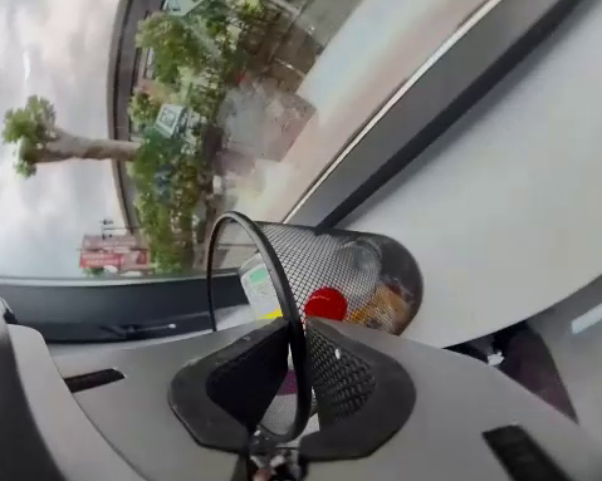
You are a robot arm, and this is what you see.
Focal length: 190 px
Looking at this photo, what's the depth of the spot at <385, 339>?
0.079 m

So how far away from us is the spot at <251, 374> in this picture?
0.078 m

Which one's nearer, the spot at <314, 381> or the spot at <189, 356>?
the spot at <189, 356>

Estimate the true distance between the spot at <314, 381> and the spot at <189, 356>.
0.071 m

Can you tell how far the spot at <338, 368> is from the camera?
0.079 m

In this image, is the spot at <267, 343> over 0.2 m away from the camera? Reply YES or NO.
NO

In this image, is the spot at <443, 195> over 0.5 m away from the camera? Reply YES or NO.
NO

